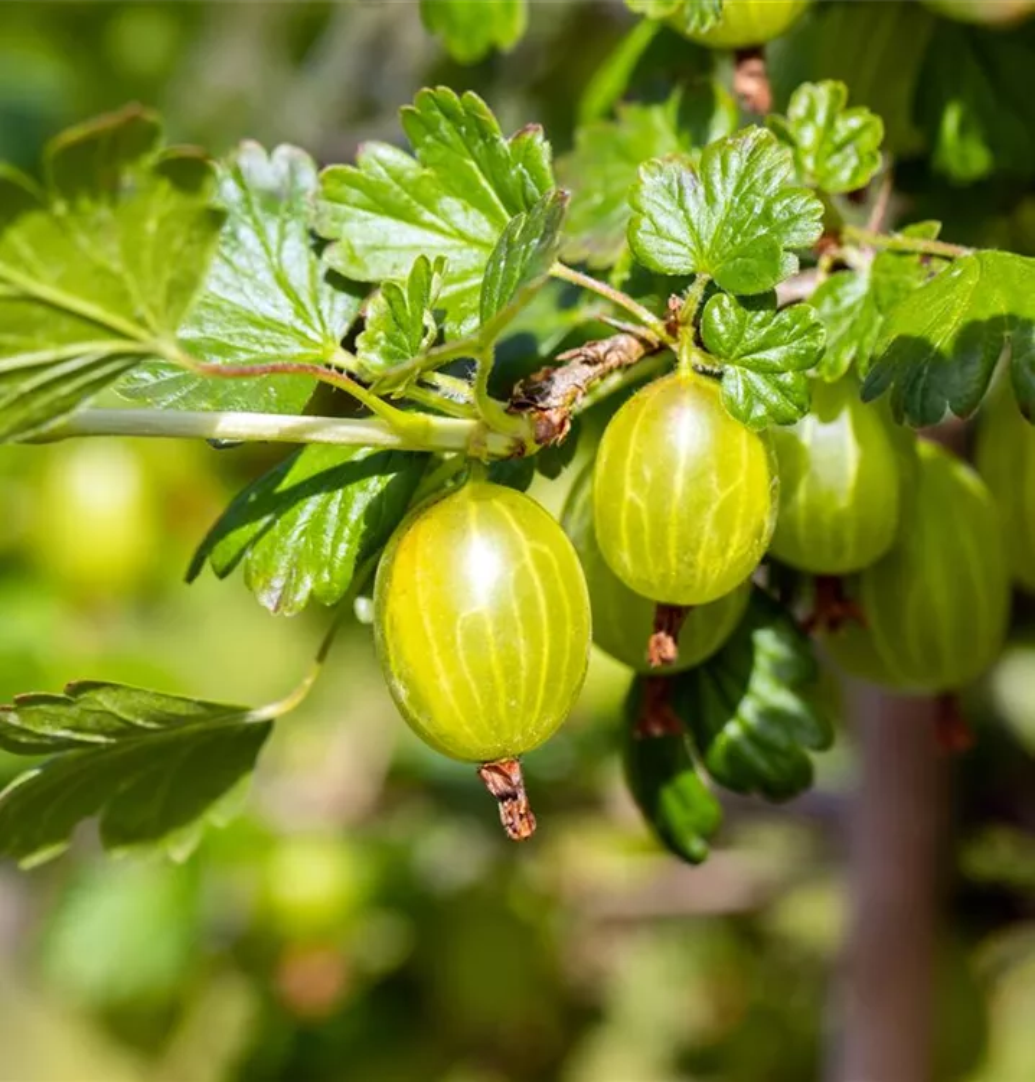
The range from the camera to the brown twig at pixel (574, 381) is 19.0 centimeters.
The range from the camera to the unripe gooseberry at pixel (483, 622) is 18.1 centimeters.
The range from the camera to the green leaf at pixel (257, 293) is 21.3 centimeters.
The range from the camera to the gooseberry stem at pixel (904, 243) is 20.4 centimeters.
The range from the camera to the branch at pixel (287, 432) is 18.5 centimeters.
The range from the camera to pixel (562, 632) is 18.4 centimeters.
